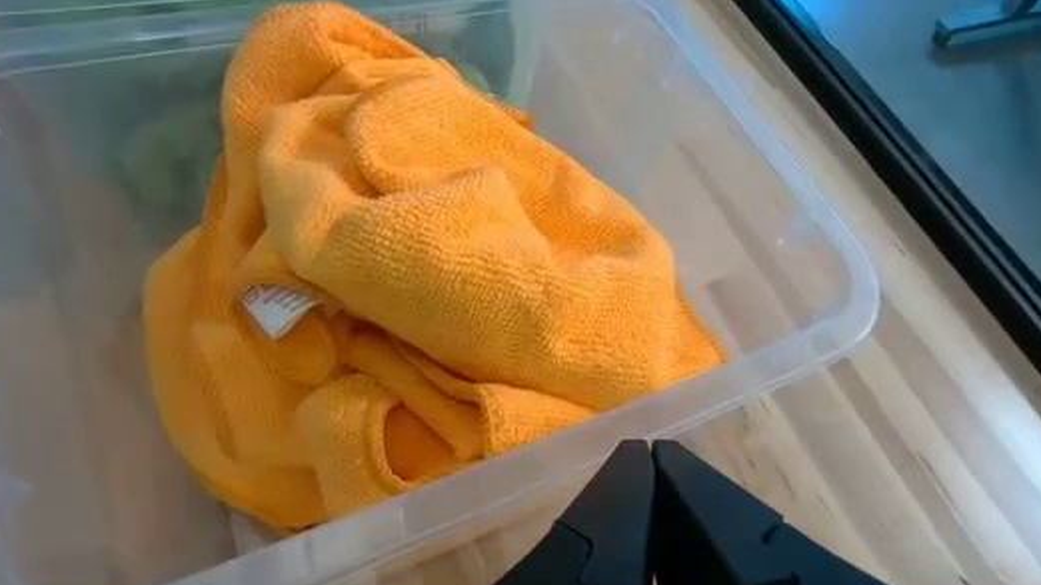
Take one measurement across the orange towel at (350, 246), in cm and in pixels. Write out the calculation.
Actual size ≈ 16.8 cm
Endpoints: (149, 329), (569, 157)
Apparent size = √((569 - 149)² + (329 - 157)²) = 454 px
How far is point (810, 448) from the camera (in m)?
0.352
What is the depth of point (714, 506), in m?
0.079
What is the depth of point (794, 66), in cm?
51.6
